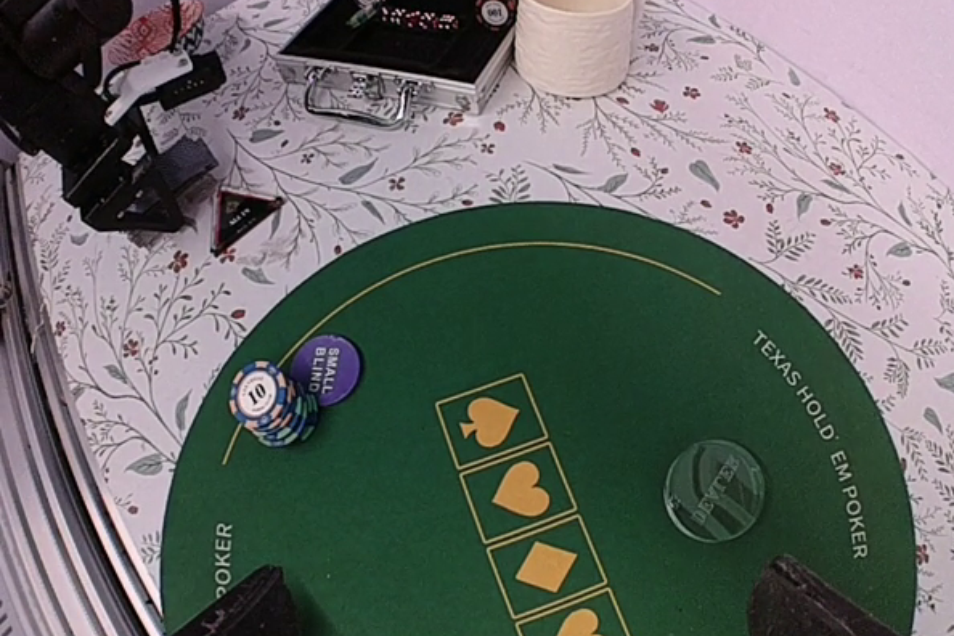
Q: Should I tell a person facing the camera to turn to their left from the cream mug at x=590, y=40 to find the purple small-blind disc at x=326, y=363?
A: no
Q: Of two statements, 'the purple small-blind disc at x=326, y=363 is left of the centre' and 'the purple small-blind disc at x=326, y=363 is right of the centre', which is false, the second or the first?
A: the second
Q: Turn the image a quarter turn counterclockwise. Which of the purple small-blind disc at x=326, y=363 or the cream mug at x=590, y=40 would then be further right?
A: the purple small-blind disc
